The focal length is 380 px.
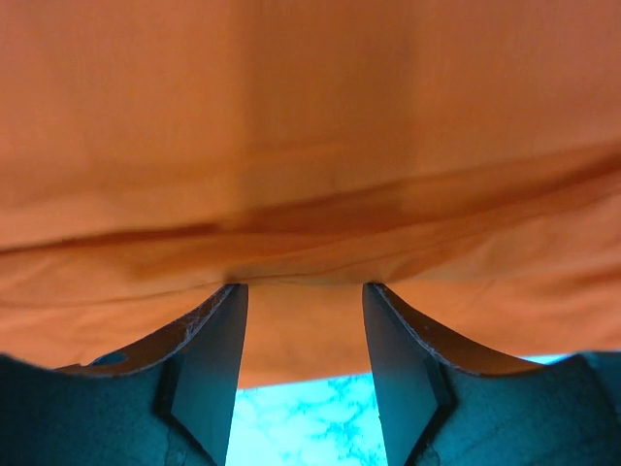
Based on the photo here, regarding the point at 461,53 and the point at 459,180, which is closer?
the point at 461,53

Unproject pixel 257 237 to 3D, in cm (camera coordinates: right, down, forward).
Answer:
(-2.0, 0.1, 14.7)

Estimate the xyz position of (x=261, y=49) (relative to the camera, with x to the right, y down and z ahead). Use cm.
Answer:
(-1.4, -5.5, 11.2)

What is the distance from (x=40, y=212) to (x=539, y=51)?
179 millimetres

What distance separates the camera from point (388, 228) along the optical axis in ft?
0.484

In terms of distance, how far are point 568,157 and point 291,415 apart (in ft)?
0.607

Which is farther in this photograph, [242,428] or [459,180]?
[242,428]

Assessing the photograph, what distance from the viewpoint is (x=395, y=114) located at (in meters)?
0.123

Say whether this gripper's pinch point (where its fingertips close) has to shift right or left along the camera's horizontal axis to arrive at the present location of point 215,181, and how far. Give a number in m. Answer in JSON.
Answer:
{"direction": "left", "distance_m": 0.031}

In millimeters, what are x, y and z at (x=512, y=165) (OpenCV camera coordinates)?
(73, -24, 134)

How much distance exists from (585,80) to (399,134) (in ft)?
0.193

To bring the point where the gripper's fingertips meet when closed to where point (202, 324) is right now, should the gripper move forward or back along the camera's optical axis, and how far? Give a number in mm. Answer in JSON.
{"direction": "back", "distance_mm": 52}

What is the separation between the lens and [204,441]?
0.292ft

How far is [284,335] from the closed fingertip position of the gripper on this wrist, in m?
0.039

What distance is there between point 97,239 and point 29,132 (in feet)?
0.146

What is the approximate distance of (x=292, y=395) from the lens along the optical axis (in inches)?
8.11

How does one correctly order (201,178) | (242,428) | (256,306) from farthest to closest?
(242,428) > (256,306) > (201,178)

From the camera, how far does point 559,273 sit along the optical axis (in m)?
0.158

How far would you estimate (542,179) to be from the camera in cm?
13.7

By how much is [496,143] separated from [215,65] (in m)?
0.096

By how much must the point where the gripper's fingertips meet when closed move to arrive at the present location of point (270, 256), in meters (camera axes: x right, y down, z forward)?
(-0.013, -0.012, 0.000)

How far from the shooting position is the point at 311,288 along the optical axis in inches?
6.39

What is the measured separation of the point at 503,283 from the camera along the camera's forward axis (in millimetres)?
162

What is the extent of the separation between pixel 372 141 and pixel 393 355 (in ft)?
0.228

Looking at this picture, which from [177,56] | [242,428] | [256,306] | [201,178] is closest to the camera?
[177,56]

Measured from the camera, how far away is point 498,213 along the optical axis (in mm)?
144
